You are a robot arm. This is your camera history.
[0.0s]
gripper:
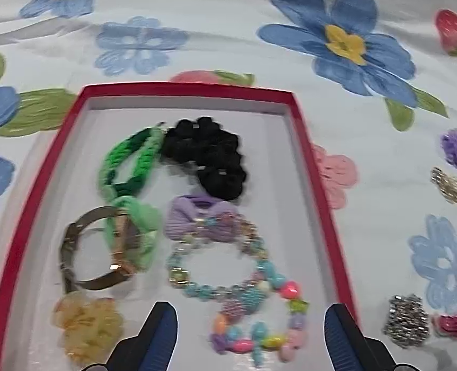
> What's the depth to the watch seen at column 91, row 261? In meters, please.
0.202
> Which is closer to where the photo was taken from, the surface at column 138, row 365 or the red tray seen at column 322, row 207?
surface at column 138, row 365
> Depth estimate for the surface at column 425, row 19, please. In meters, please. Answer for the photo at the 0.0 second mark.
0.494
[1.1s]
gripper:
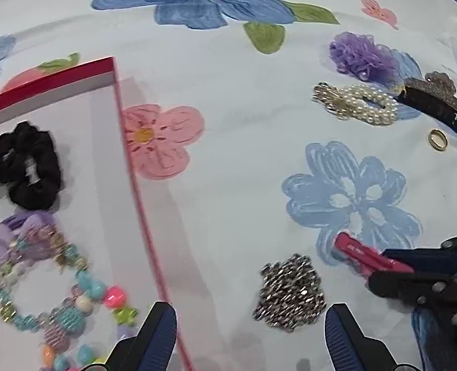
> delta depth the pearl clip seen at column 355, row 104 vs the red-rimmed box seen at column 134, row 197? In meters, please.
0.082
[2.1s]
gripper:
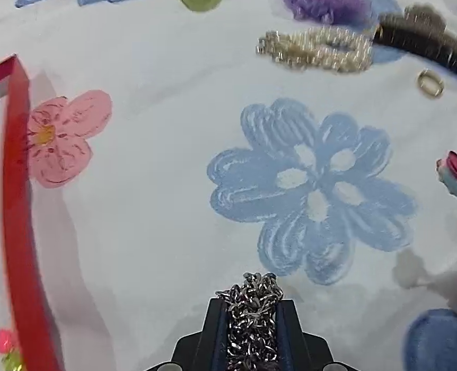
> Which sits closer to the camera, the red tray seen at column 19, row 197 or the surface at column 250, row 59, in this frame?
red tray seen at column 19, row 197
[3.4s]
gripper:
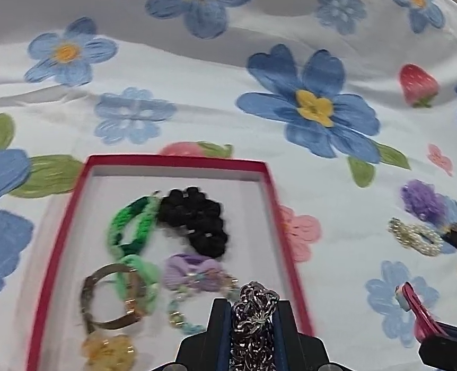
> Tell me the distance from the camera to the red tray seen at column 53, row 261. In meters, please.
0.246
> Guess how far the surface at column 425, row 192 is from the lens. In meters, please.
0.439
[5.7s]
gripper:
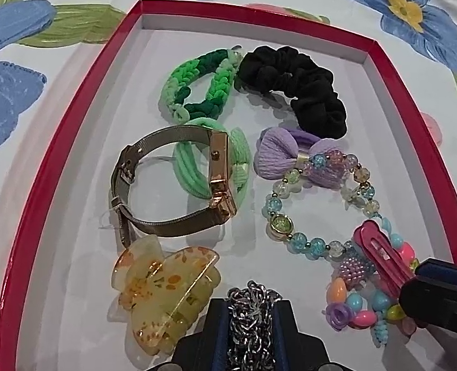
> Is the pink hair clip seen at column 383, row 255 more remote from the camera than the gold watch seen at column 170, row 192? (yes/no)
No.
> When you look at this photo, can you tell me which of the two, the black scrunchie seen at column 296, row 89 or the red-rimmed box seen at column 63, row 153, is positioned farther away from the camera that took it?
black scrunchie
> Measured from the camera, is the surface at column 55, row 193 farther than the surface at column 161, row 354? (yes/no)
Yes.
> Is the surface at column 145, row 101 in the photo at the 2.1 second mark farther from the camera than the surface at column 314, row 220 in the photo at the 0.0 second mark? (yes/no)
No.
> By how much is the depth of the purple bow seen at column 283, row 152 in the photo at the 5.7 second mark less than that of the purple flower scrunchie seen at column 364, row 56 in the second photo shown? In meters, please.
0.151
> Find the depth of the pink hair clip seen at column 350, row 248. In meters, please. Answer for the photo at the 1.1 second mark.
0.199
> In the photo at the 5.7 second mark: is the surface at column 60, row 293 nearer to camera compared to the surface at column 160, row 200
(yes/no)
Yes.
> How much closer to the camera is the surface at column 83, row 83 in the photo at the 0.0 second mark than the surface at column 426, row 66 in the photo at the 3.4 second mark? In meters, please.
0.287
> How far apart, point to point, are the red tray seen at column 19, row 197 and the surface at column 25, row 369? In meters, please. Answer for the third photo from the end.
0.092
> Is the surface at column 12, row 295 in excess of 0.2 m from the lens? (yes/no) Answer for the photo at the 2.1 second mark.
No.
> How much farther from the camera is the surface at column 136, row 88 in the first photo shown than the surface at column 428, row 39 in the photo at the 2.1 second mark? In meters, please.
0.079
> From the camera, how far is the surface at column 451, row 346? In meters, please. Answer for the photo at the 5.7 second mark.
0.126
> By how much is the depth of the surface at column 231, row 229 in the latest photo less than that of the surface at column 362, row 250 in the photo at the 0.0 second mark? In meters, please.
0.090
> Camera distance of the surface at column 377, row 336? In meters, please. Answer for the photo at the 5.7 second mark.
0.127
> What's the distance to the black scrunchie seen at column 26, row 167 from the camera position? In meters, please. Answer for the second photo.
0.200
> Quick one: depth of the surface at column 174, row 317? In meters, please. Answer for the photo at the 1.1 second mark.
0.113
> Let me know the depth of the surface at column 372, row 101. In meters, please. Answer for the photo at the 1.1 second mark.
0.306
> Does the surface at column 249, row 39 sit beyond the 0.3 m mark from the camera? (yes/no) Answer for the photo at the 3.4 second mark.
Yes.
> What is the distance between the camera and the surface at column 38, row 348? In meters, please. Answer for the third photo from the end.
0.099
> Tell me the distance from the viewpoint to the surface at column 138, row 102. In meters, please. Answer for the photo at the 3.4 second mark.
0.442
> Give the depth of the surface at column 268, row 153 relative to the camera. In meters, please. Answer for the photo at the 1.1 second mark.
0.243
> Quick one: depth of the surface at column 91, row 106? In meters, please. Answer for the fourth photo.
0.425
